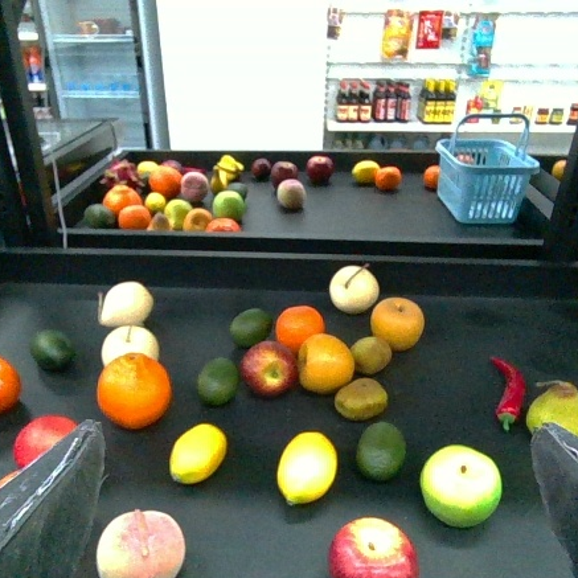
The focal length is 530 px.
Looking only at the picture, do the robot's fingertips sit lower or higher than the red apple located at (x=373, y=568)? higher
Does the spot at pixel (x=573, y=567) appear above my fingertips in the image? no
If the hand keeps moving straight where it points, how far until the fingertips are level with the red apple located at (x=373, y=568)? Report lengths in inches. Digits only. 8.7
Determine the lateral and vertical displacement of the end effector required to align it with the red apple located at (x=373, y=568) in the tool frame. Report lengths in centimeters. right by 8.2 / down by 35.3
